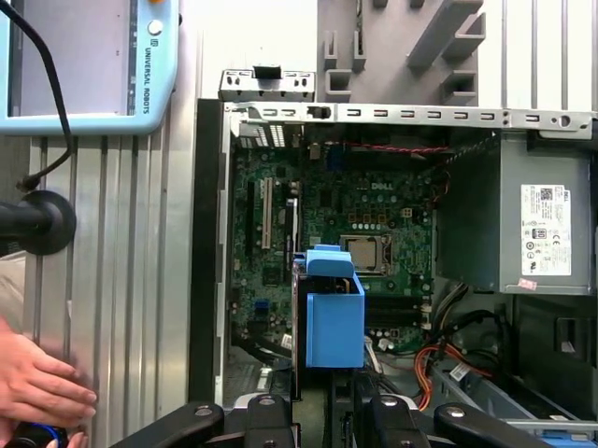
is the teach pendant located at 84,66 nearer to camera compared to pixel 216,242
No
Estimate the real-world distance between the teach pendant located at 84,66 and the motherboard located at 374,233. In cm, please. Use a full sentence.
The straight-line distance between the teach pendant located at 84,66 and the motherboard located at 374,233 is 41.0cm.
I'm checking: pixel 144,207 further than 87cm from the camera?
No
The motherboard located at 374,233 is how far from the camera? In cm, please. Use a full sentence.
From the lens, the motherboard located at 374,233 is about 45.1cm away.
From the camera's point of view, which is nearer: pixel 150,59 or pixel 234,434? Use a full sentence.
For pixel 150,59 versus pixel 234,434, closer to the camera is pixel 234,434.
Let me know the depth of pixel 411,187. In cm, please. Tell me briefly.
Looking through the camera, pixel 411,187 is about 45.4cm away.
